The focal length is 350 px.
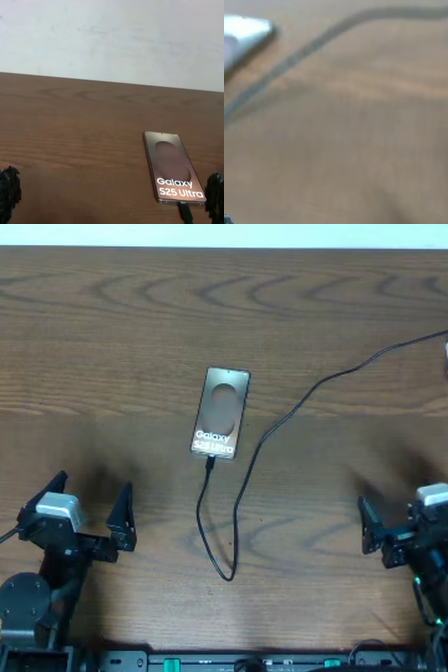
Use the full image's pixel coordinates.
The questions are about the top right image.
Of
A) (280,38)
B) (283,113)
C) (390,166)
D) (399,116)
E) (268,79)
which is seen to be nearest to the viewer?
(390,166)

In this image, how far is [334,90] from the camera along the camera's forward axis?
310 mm

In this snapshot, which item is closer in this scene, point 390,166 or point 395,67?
point 390,166

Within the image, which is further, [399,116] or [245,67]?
[245,67]

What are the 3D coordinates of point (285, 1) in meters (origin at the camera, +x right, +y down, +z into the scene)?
(-0.058, -0.133, 0.443)

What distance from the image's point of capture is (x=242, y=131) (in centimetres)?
29.5

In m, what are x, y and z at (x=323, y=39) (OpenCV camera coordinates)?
(-0.011, -0.074, 0.371)

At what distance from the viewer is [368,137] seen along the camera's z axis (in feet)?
0.872

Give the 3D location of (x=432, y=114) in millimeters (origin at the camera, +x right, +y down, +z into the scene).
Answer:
(76, 2, 270)

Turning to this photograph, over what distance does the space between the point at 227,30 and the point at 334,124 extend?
0.179 meters

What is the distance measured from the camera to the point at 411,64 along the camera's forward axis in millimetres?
318

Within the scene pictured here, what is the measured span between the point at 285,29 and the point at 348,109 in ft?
0.493

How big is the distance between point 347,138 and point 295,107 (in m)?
0.060

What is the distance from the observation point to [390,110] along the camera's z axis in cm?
28.2

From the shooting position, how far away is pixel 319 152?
0.265m

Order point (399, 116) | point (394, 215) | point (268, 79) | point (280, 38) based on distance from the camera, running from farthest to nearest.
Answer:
point (280, 38), point (268, 79), point (399, 116), point (394, 215)

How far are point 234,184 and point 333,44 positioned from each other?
0.557 ft

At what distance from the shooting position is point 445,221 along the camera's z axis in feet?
0.679

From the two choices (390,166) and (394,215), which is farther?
(390,166)

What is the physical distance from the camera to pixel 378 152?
254 millimetres

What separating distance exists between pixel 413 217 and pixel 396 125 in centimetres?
7.9

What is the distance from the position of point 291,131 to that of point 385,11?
0.620 ft

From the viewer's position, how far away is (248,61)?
36.3cm
